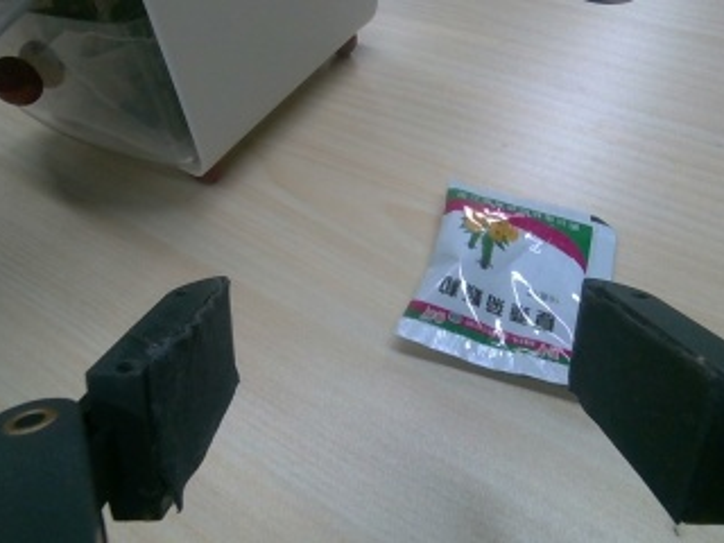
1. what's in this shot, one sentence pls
A shiny white, green and magenta sachet lies on a light wood-grain surface between two black gripper fingers, with part of a white container with a clear front at the upper left.
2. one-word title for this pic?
Sachet
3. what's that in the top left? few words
White container with a clear front
4. If you stretched a string from the point at 704,39 straight to the point at 195,154, how long would it be in cm? Round it. Use a full sentence.
Measured point to point, the point at 704,39 and the point at 195,154 are 30 cm apart.
